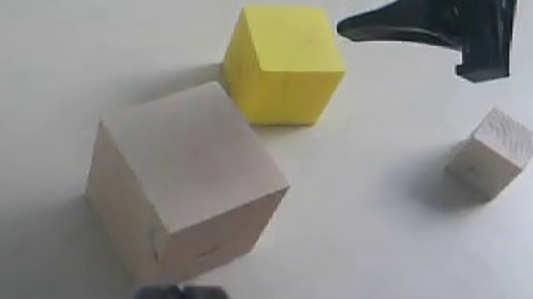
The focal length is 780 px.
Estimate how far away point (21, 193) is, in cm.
47.8
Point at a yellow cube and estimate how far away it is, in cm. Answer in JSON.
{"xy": [283, 65], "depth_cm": 50.2}
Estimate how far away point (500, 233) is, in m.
0.535
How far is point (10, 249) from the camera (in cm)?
45.5
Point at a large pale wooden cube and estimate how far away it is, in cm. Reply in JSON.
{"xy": [185, 189], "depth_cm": 40.8}
